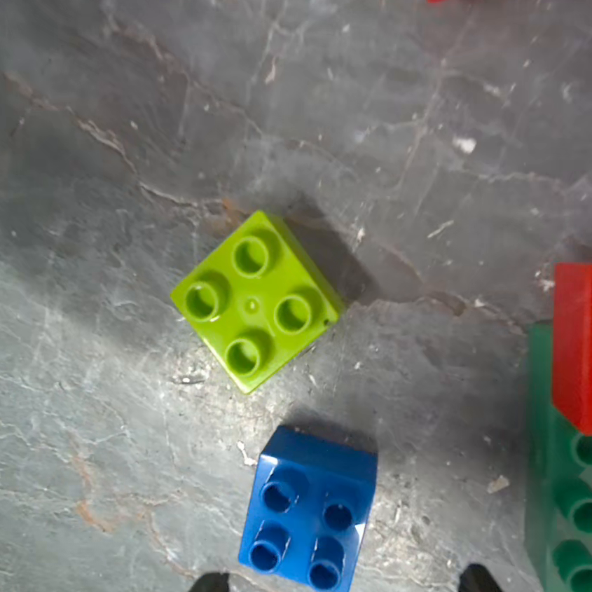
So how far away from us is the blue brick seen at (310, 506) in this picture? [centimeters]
12.5 cm
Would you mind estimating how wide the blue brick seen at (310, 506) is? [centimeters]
3.1 cm
